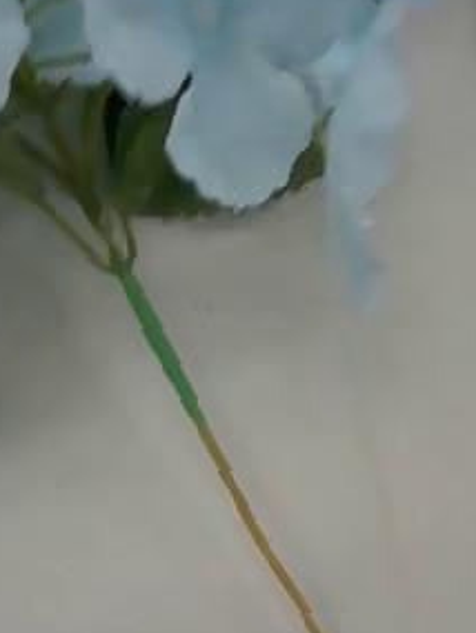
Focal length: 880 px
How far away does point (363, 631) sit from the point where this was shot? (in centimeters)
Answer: It's about 27.8 centimeters away.
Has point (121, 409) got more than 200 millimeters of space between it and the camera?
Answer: yes
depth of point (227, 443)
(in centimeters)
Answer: Depth: 25.8 centimeters.
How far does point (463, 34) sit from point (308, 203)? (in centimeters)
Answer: Best guess: 7.5 centimeters.
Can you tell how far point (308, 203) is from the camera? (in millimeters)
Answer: 265 millimeters or so.
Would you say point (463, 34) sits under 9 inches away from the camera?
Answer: no
